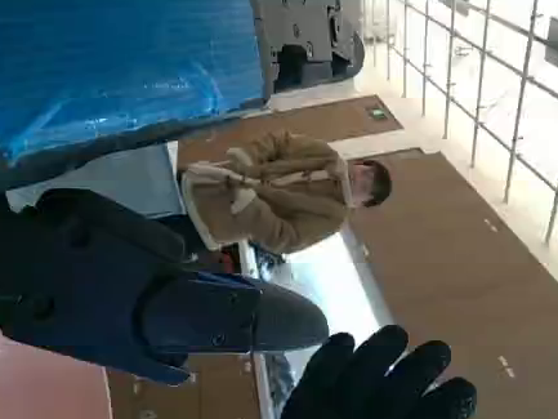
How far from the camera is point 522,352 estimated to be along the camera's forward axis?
2.666 m

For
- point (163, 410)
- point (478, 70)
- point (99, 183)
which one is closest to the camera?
point (99, 183)

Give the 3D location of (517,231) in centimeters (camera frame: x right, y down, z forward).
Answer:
(167.0, 15.4, 352.1)

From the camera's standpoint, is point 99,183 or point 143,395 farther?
point 143,395

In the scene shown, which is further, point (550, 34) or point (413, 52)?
point (413, 52)

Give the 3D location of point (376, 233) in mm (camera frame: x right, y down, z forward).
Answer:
(672, 169, 3472)

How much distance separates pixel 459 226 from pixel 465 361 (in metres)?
1.128

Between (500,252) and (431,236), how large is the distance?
44.9 centimetres

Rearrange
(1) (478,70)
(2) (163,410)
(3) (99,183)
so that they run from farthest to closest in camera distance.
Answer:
(1) (478,70)
(2) (163,410)
(3) (99,183)

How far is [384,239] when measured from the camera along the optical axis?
3.432 m

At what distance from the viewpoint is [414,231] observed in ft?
11.397

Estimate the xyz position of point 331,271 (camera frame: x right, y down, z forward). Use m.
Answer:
(0.355, 0.416, 3.391)

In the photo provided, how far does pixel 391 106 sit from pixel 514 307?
2.715 meters

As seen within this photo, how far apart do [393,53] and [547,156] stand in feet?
7.422

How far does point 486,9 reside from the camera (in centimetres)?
410.1

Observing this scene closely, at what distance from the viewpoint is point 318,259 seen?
3.483m

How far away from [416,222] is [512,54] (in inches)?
62.65

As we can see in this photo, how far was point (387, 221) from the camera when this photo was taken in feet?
11.731

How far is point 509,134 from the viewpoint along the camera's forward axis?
13.470 feet

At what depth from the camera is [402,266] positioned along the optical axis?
322.5cm

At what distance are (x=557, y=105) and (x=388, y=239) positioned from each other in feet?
5.162

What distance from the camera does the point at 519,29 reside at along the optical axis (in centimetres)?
380.2
